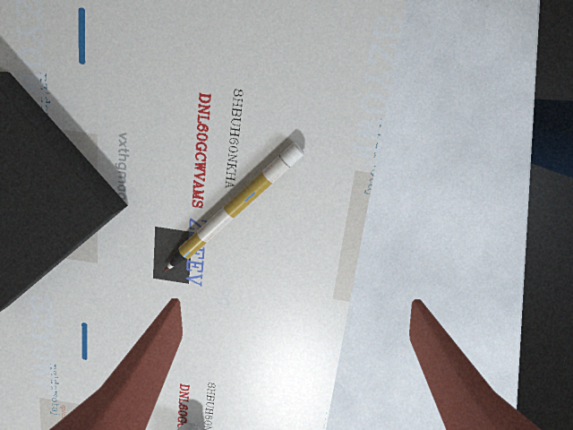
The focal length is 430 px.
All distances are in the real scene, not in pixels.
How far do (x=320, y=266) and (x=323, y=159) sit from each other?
0.255 feet

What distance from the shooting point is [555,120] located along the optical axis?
50.8cm

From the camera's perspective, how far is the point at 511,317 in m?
0.314

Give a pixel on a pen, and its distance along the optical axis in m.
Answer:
(237, 203), 0.294 m

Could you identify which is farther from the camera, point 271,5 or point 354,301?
point 354,301

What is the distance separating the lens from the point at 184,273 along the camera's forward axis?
0.324m

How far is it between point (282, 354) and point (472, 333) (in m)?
0.143

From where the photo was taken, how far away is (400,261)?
1.011ft

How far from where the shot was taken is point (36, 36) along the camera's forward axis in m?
0.284

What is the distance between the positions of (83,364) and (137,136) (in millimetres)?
196

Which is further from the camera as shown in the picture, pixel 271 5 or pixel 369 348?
pixel 369 348

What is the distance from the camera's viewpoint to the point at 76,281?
33.3 cm

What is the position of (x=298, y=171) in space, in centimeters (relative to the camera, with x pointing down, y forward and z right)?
(-3.0, 29.5, 0.8)

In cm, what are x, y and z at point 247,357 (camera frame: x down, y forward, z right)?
(11.2, 34.0, -3.1)

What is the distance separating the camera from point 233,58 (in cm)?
27.8

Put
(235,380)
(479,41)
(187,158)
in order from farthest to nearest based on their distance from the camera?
(235,380) > (187,158) > (479,41)

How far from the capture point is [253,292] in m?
0.324

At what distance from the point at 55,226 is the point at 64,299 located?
0.075 m
